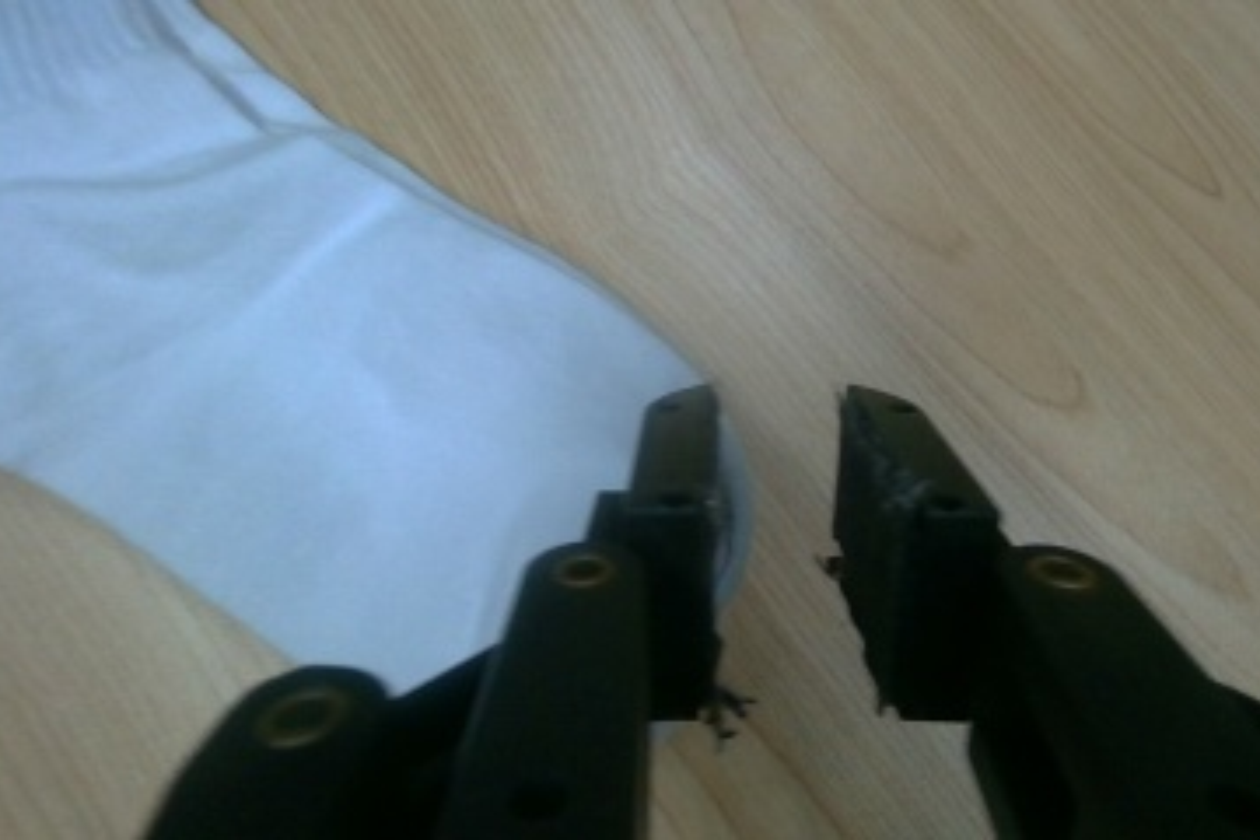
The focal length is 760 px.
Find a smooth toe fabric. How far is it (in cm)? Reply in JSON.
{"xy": [288, 365], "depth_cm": 15.2}
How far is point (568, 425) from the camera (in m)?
0.150
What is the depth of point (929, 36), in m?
0.183
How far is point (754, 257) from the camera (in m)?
0.167
